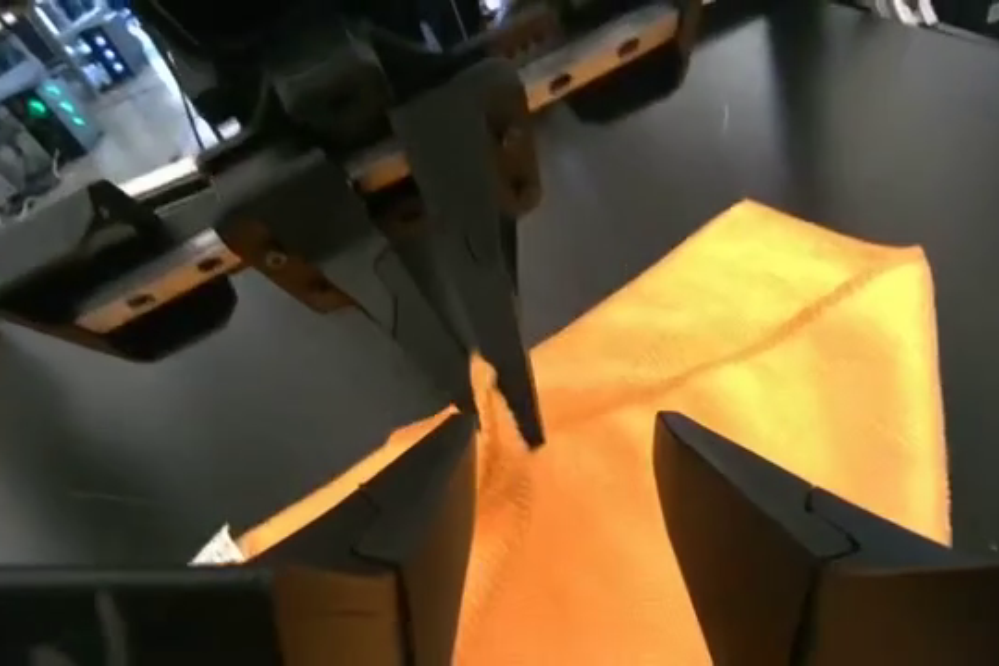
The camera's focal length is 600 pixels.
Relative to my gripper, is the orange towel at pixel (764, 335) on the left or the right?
right
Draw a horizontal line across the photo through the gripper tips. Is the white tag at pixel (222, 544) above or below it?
below
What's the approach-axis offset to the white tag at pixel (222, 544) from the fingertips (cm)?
8.0 centimeters
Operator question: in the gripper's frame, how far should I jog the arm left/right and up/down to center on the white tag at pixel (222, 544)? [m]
0.116 meters to the left, then 0.089 meters down
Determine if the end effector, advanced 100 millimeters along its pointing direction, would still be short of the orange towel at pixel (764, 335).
nope
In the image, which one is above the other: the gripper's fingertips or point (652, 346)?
point (652, 346)
